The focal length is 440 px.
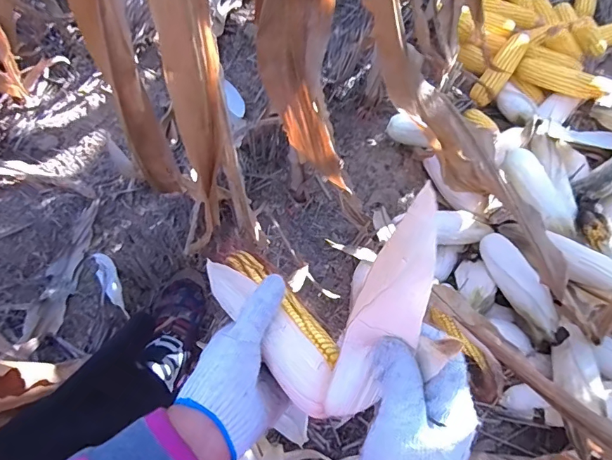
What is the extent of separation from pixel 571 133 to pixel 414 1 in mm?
479

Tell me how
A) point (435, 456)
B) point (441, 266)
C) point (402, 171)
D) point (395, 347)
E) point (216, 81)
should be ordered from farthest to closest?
point (402, 171), point (441, 266), point (216, 81), point (395, 347), point (435, 456)

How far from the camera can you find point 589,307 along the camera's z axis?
0.69 m

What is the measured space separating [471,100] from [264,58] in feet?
2.34

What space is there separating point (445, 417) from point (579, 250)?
24.20 inches

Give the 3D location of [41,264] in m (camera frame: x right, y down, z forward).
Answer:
(-0.490, 0.063, 0.809)

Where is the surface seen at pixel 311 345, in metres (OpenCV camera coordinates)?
(0.004, 0.090, 0.346)

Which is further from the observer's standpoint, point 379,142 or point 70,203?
point 379,142

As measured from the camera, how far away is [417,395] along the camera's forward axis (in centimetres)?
28.7

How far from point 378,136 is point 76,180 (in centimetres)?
64.9

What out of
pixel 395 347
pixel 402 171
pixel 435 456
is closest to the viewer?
pixel 435 456

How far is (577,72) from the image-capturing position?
0.97 metres

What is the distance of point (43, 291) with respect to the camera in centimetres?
78.2

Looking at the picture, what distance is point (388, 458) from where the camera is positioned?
10.69 inches

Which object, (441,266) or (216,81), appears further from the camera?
(441,266)

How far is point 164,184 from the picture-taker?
2.029 ft

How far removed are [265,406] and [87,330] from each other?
0.53 meters

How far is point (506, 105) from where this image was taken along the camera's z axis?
1.00 m

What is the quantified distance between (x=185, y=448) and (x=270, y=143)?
2.271ft

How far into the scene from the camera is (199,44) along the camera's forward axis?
33.9cm

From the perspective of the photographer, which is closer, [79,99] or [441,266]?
[441,266]

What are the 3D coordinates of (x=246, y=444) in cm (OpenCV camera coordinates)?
(-4.5, 15.9, 33.2)

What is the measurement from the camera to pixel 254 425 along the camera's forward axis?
0.33 m
